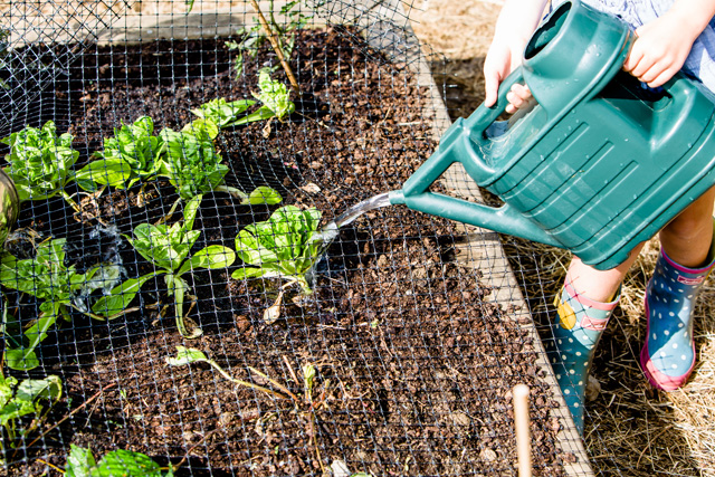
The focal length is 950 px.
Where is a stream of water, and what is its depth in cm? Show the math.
Location: (344, 221)
Edge pixels: (306, 274), (389, 192)
Size in pixels = √((389 - 306)² + (274 - 192)²) = 117 px
Actual size ≈ 17.0 cm
Depth = focal length · actual size / size in pixels = 950 · 17.0 / 117 = 138.0 cm
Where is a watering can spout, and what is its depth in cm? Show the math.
Location: (474, 215)
Edge pixels: (391, 192), (561, 244)
Size in pixels = √((561 - 391)² + (244 - 192)²) = 178 px
Actual size ≈ 22.7 cm
Depth = focal length · actual size / size in pixels = 950 · 22.7 / 178 = 121.2 cm
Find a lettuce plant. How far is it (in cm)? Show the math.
Location: (168, 264)
Edge pixels: (101, 314), (200, 234)
Size in pixels = √((200 - 101)² + (314 - 234)²) = 127 px
Actual size ≈ 17.8 cm
Depth = focal length · actual size / size in pixels = 950 · 17.8 / 127 = 133.1 cm
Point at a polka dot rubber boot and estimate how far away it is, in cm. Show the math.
Location: (575, 344)
Edge pixels: (568, 278), (579, 432)
Size in pixels = √((579 - 568)² + (432 - 278)²) = 154 px
Actual size ≈ 22.4 cm
Depth = focal length · actual size / size in pixels = 950 · 22.4 / 154 = 138.2 cm
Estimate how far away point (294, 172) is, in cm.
154.8
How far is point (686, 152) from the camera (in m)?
1.068
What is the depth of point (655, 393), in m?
1.436
